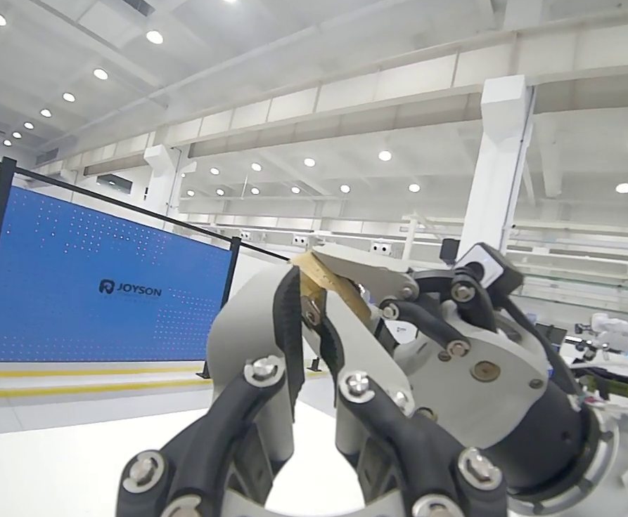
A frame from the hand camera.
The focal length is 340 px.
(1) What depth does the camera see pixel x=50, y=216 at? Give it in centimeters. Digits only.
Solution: 174.8
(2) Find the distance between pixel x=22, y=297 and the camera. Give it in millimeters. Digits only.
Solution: 1672
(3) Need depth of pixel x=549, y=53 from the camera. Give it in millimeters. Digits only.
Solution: 3388
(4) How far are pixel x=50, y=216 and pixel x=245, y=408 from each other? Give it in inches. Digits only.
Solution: 84.5
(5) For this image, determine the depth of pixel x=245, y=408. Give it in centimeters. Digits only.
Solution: 8.8
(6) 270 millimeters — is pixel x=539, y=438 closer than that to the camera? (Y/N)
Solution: Y
